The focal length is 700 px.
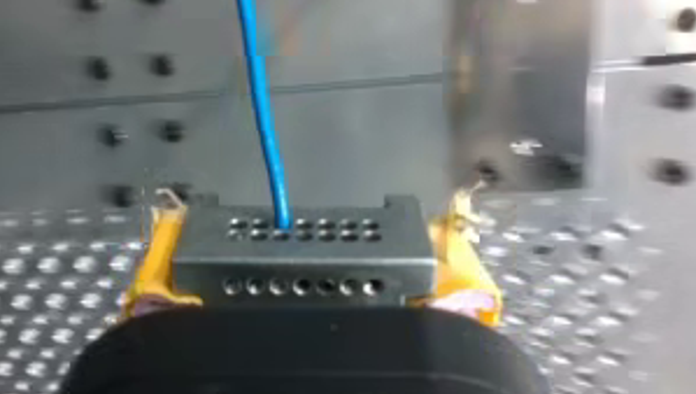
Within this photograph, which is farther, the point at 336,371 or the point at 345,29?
the point at 345,29

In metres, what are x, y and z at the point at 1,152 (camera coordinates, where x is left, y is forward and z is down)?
(0.172, 0.335, -0.022)

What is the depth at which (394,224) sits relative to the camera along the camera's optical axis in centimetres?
12.0

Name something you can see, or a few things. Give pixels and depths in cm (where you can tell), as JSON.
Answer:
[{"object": "grey connector", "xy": [296, 255], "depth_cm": 11.2}, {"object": "blue cable", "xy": [257, 71]}]

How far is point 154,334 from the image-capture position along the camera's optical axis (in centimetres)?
8.3

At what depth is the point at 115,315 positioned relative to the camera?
1.165ft

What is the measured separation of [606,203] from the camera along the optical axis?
304mm

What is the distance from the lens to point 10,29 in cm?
31.4

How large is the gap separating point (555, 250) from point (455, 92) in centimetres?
8.3

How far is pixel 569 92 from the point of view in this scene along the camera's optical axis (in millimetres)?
288

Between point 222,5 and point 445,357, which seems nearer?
point 445,357

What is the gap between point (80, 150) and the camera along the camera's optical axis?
32.9 cm

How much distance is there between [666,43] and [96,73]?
24.2 cm

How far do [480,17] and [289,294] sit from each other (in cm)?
20.1

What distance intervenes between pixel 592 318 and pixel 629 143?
81 millimetres

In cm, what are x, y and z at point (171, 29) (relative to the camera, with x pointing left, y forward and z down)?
(7.8, 30.4, -7.4)

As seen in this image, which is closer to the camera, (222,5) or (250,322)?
(250,322)

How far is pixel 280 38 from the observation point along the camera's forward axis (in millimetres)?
300
